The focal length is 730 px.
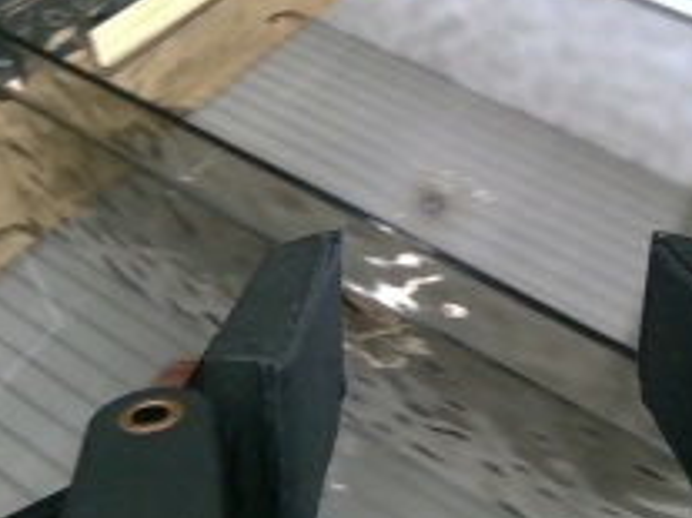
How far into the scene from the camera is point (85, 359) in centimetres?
24.7

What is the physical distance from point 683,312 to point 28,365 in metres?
0.216

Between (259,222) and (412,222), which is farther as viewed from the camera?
(412,222)

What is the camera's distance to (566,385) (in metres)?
0.165

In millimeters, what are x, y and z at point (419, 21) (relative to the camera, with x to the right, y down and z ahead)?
(34, -108, 327)

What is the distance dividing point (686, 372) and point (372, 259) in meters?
0.109

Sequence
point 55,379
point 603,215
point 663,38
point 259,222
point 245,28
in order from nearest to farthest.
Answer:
point 259,222 → point 55,379 → point 663,38 → point 603,215 → point 245,28

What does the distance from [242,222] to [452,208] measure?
12.2cm

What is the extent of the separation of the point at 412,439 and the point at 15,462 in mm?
118

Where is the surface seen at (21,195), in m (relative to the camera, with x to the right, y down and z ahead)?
(-0.113, -0.022, 0.269)

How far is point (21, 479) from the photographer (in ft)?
0.738

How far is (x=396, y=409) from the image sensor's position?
0.718 ft

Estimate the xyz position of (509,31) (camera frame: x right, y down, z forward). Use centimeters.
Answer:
(7.1, -9.8, 30.5)

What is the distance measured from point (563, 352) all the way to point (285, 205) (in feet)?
0.269

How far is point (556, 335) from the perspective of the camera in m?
0.170

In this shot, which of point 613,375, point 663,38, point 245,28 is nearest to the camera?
point 613,375

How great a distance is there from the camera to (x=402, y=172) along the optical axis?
0.306 meters

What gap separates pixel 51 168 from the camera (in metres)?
0.243

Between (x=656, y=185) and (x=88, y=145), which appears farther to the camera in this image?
(x=656, y=185)

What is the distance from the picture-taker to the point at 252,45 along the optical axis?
1.137 ft

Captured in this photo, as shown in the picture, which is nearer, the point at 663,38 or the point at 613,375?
the point at 613,375

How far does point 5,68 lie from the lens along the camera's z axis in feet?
0.788

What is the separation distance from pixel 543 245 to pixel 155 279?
14.6 centimetres
